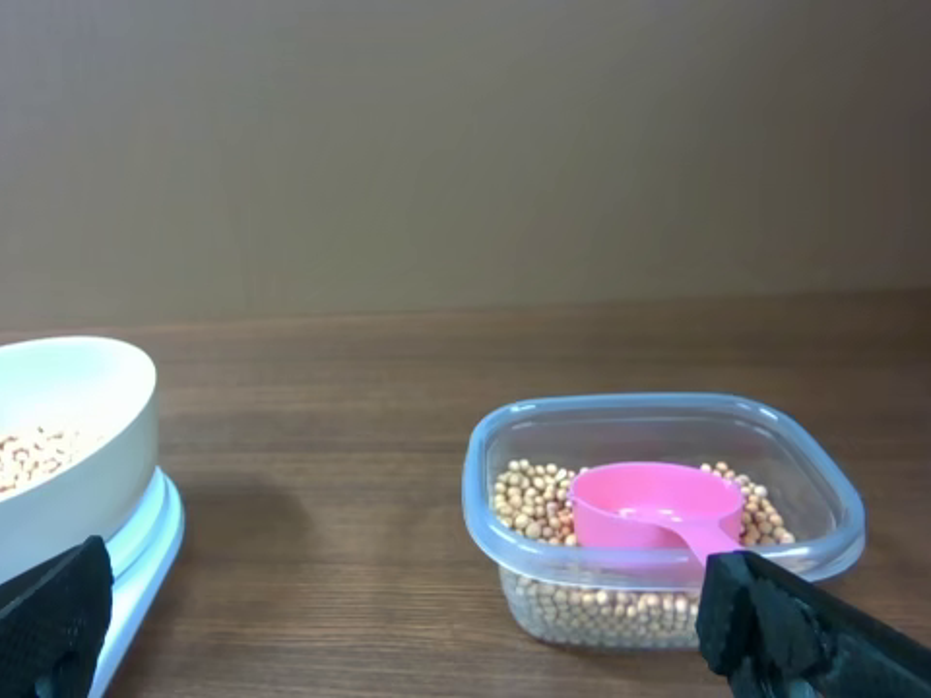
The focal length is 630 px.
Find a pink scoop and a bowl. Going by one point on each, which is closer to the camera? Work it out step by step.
Pink scoop: at (652, 501), depth ≈ 31.0 cm
Bowl: at (66, 380), depth ≈ 37.9 cm
Compare the depths: 31.0 < 37.9
Closer: pink scoop
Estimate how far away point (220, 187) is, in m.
0.59
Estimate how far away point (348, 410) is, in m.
0.48
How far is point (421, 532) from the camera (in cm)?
35.7
